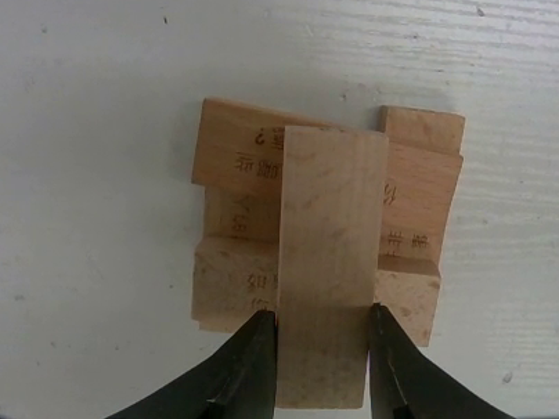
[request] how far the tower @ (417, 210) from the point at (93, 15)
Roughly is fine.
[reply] 116 millimeters
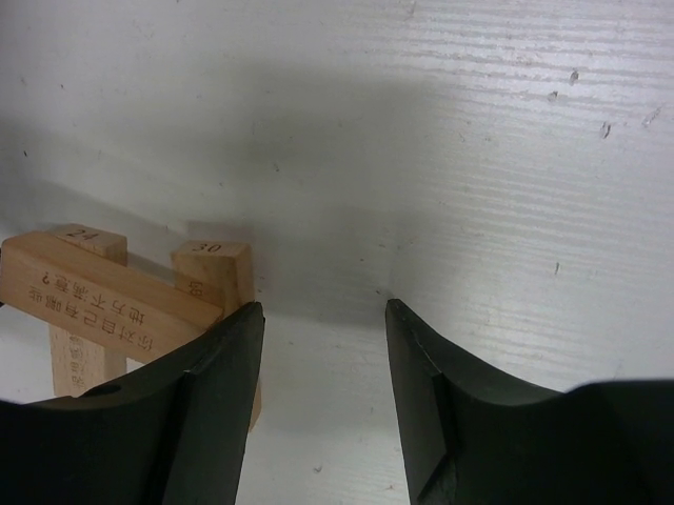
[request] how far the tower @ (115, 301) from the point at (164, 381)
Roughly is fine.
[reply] 69 millimeters
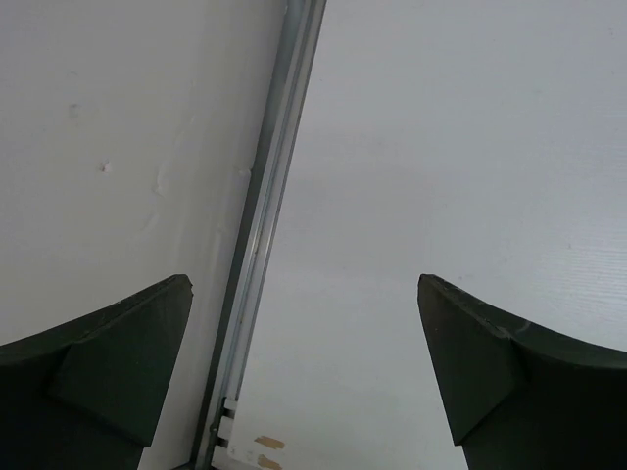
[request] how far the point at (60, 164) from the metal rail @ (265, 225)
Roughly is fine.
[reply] 215 millimeters
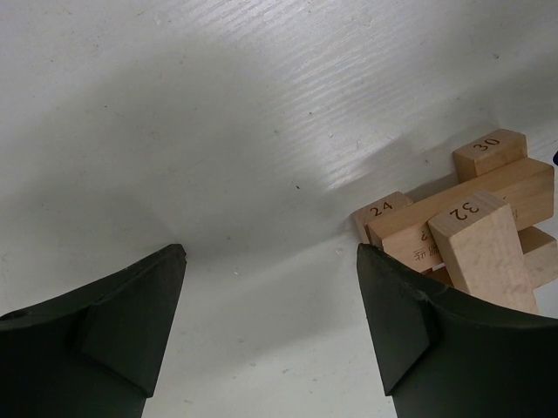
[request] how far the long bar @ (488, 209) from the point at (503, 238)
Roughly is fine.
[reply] 14 millimeters
